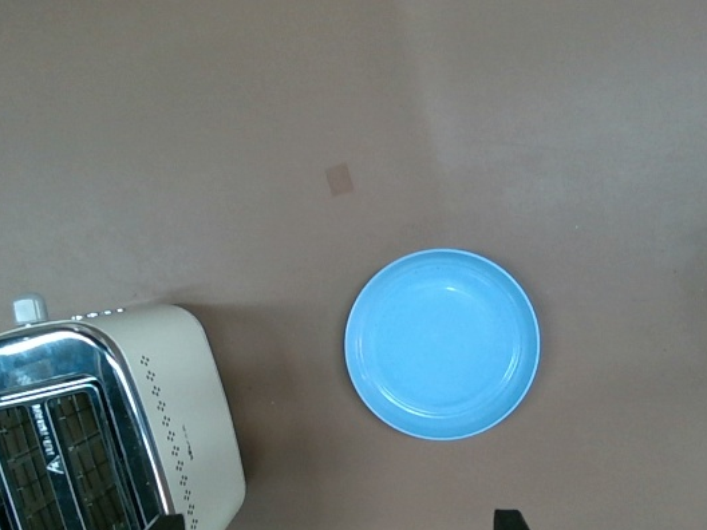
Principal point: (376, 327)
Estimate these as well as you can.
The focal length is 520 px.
Prompt: Where is the toaster located with respect to the camera? Answer as x, y, z in centimeters, with axes x forward, y left, z up.
Response: [40.3, 22.3, -7.4]

